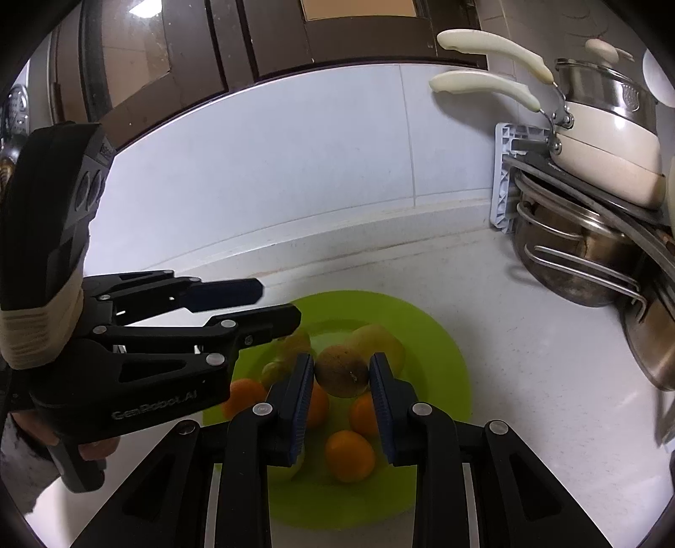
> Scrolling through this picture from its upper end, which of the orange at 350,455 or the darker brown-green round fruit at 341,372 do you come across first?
The darker brown-green round fruit
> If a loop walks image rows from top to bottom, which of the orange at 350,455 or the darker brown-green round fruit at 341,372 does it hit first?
The darker brown-green round fruit
